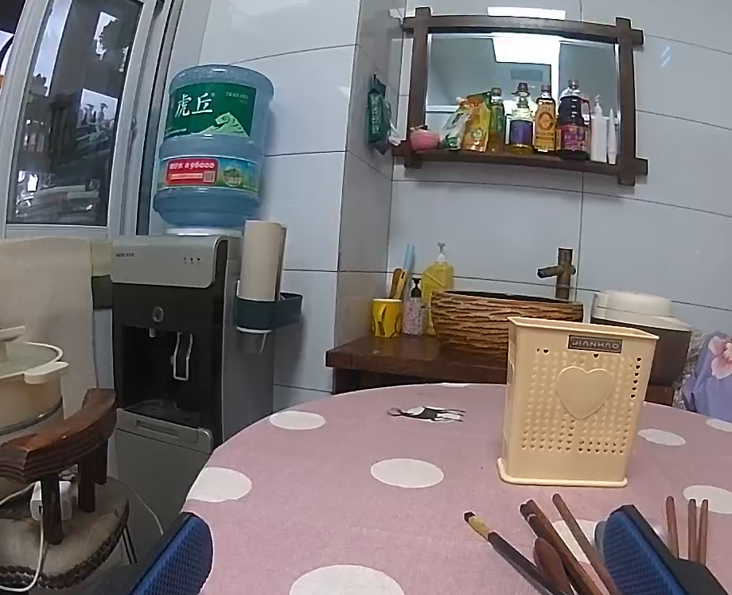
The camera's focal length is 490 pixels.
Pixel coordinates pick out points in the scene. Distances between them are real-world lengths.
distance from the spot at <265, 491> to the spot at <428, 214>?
Just about 122.5 cm.
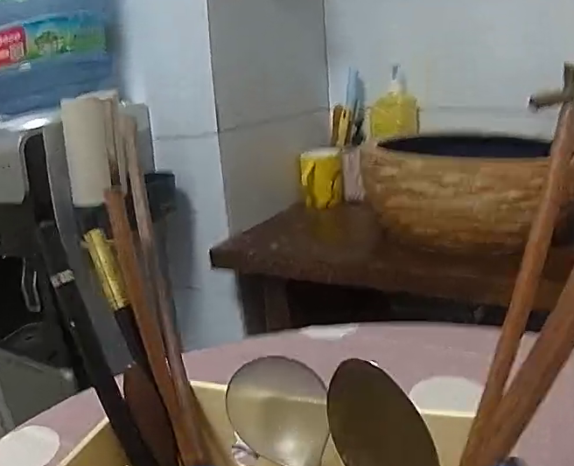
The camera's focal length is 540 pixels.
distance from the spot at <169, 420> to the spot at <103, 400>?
Just about 2.7 cm.
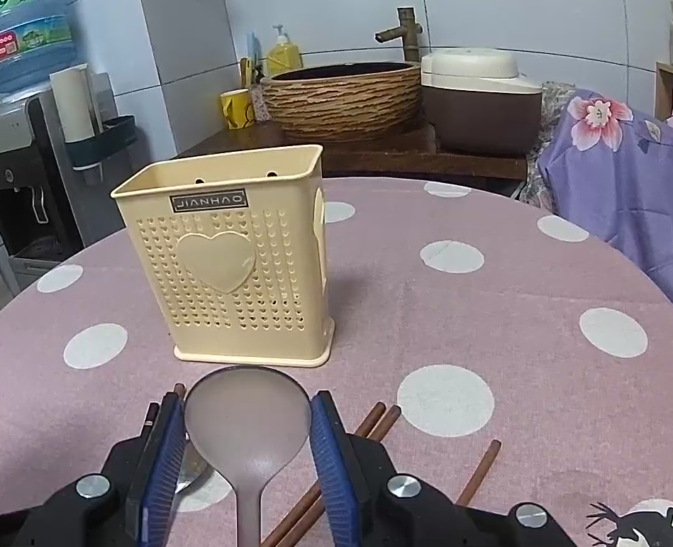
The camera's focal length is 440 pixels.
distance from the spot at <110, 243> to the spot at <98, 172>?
Just about 41.0 cm.
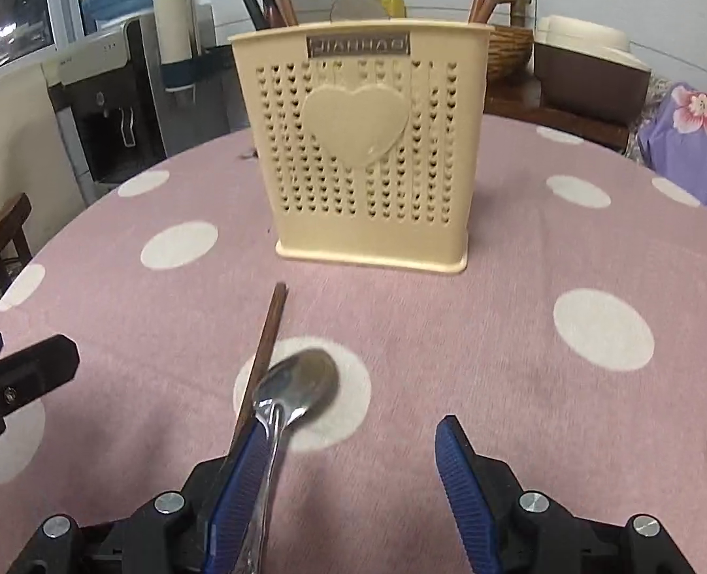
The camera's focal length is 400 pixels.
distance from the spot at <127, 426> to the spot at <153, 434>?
Just about 1.9 cm.
